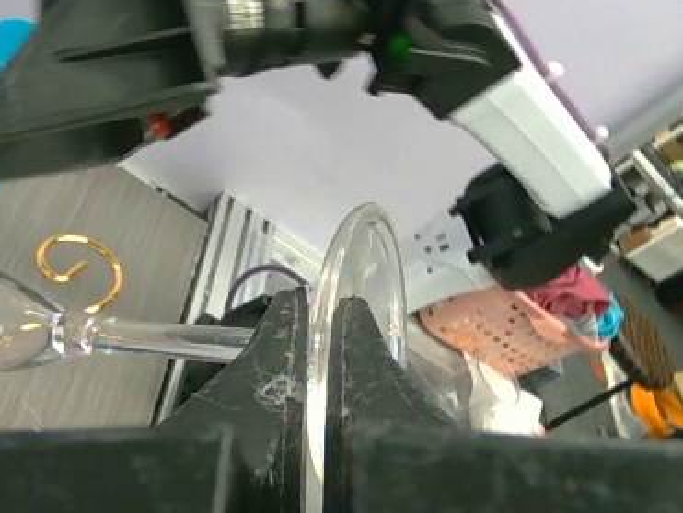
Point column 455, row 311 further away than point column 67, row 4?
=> yes
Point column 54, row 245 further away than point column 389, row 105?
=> no
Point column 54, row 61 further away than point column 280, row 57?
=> no
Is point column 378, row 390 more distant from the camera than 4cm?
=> yes
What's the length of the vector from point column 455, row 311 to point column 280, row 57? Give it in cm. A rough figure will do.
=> 77
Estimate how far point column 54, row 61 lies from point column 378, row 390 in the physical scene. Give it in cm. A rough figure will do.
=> 20
